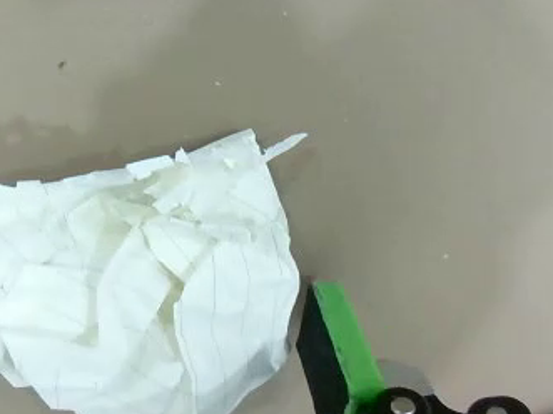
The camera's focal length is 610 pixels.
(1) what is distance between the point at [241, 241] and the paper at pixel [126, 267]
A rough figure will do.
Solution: ~2 centimetres
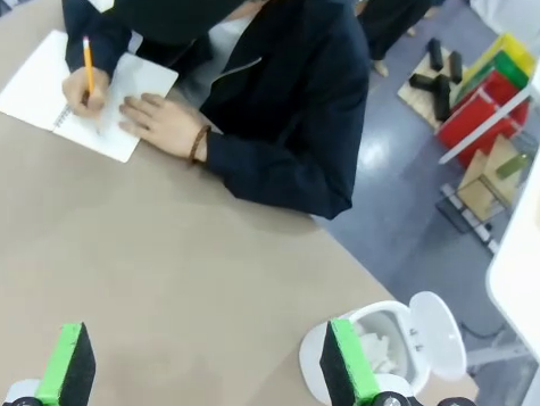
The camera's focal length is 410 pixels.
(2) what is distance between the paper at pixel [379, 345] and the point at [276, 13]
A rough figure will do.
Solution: ~52 centimetres
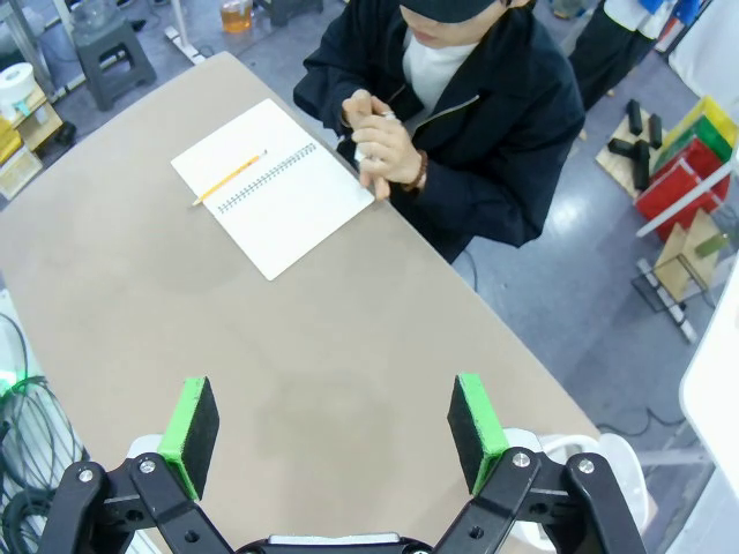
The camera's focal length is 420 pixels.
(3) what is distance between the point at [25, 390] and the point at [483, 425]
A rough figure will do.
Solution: ~87 centimetres
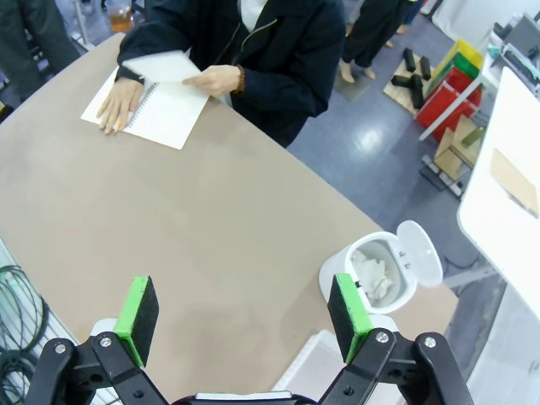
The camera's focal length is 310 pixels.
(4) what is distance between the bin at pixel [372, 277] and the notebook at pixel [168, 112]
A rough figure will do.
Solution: ~57 centimetres
